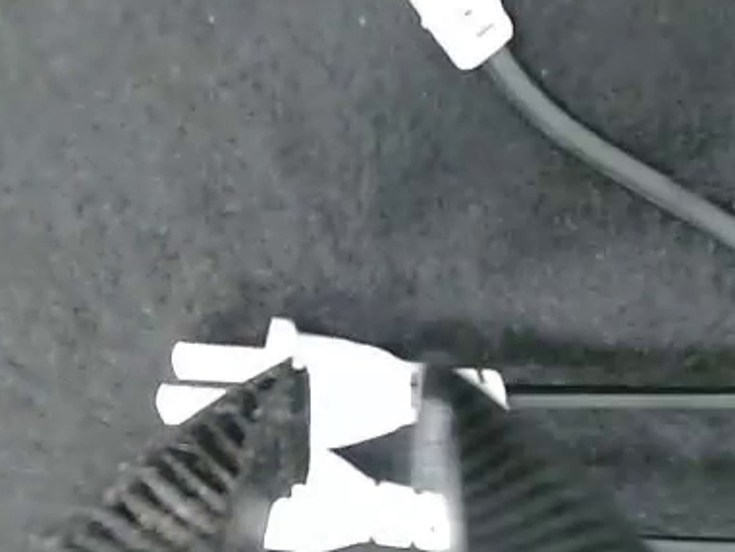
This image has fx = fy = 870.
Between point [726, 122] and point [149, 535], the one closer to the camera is point [149, 535].
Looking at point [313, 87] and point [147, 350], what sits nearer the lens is point [313, 87].
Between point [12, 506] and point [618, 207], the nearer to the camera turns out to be point [618, 207].
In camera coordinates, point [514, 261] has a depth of 13.9cm.
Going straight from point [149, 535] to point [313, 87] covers 6.8cm.
